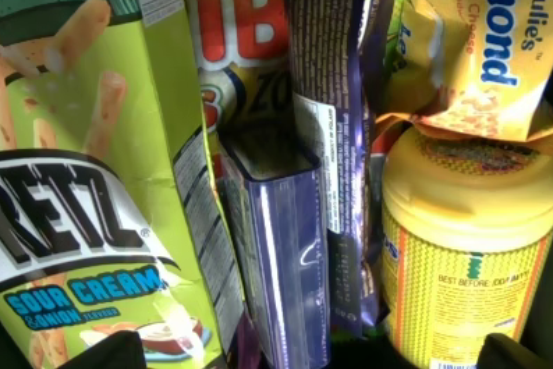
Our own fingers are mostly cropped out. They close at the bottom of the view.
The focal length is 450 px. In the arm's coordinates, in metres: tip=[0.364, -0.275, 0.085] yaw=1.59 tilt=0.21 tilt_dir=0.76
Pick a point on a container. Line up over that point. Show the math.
Container: pixel (475, 191)
Where the gripper would land: (285, 245)
Error right in the image ≈ 0.052 m
Error up in the image ≈ 0.013 m
Image right, in the arm's axes = (cos(yaw), sin(yaw)) = (cos(1.59), sin(1.59)) = (-0.019, 1.000)
Image up, in the arm's axes = (-sin(yaw), cos(yaw)) = (-1.000, -0.019)
Move = error right * image right + error up * image up = 0.052 * (-0.019, 1.000) + 0.013 * (-1.000, -0.019) = (-0.014, 0.052) m
New position = tip + move = (0.364, -0.275) + (-0.014, 0.052) = (0.350, -0.223) m
Distance to move = sqrt((-0.014)^2 + 0.052^2) = 0.054 m
Lined up already (within 0.02 m)? 0.054 >= 0.02, so no
